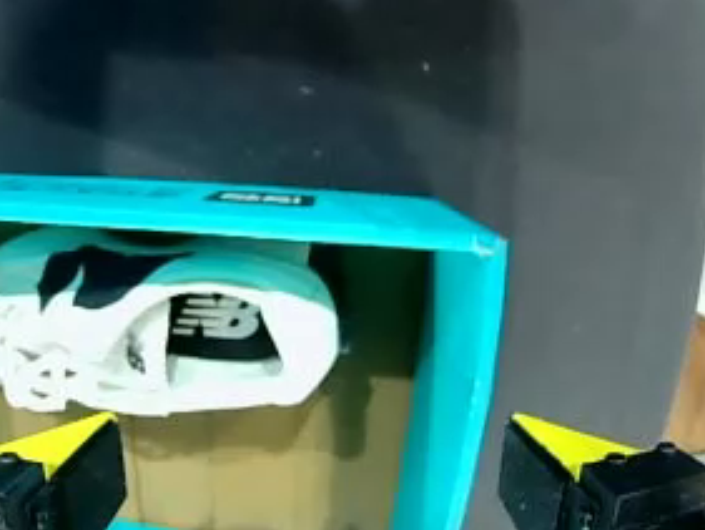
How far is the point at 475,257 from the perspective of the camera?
0.24 meters

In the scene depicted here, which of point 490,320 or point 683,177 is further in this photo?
point 683,177

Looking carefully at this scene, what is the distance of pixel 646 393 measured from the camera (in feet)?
1.30

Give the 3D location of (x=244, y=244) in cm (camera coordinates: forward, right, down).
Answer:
(29.4, -6.0, -1.1)

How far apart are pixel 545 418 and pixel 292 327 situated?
24.6cm

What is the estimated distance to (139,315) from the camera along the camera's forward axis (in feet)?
0.84

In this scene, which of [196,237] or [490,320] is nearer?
[490,320]

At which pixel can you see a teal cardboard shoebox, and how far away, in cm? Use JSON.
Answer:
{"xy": [71, 214], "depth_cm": 20.8}

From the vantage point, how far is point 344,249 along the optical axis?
35.1cm

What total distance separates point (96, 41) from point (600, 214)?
15.12 inches

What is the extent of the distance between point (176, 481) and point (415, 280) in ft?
0.81

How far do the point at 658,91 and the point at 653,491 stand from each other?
367 millimetres

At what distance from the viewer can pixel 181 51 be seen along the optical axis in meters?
0.32

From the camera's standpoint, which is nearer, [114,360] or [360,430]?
[114,360]

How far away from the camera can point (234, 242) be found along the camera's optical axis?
0.29 meters

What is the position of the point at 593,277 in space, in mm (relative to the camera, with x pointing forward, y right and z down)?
(370, 180, 12)

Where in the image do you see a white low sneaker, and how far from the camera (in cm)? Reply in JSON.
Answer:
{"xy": [139, 325], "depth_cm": 25.9}

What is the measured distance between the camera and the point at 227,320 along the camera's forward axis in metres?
0.31

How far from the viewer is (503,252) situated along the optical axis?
8.51 inches
